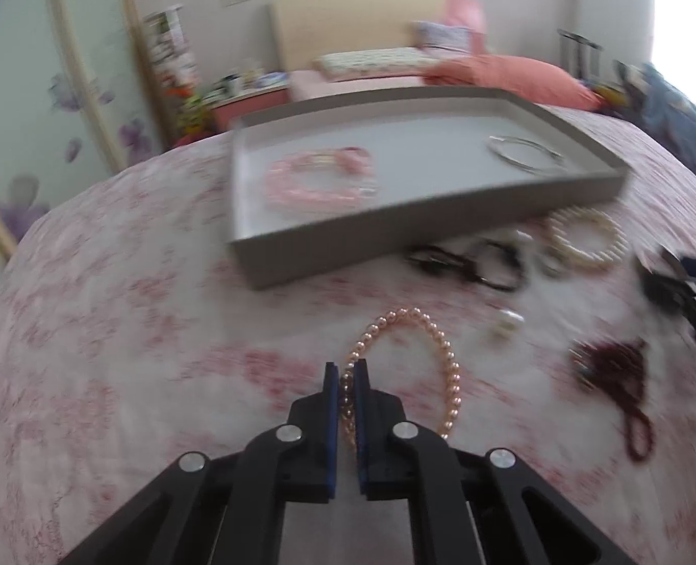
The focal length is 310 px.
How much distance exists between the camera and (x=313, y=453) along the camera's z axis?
7.0 centimetres

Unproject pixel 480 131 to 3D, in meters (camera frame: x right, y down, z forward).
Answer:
(0.136, -0.157, 0.276)

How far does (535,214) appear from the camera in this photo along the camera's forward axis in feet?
0.590

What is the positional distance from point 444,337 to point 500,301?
38 mm

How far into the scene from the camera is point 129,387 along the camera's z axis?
12.7 cm

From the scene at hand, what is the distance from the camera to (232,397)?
0.124m

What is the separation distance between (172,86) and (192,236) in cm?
194.7

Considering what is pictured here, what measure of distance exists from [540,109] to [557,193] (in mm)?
188

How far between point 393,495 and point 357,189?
0.588 feet

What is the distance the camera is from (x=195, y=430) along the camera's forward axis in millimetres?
114

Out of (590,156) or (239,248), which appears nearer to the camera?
(239,248)

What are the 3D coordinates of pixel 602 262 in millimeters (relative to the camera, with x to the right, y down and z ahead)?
(167, -15, 155)

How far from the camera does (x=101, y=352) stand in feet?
0.466

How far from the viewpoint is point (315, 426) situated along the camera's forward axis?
0.263 feet

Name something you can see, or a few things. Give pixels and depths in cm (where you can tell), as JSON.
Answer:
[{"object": "tray", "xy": [449, 213], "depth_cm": 15.8}, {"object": "pink pearl bracelet", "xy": [418, 366]}]

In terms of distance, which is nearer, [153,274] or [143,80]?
[153,274]

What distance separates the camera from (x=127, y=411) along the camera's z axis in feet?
0.389

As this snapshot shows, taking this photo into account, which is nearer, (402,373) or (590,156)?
(402,373)
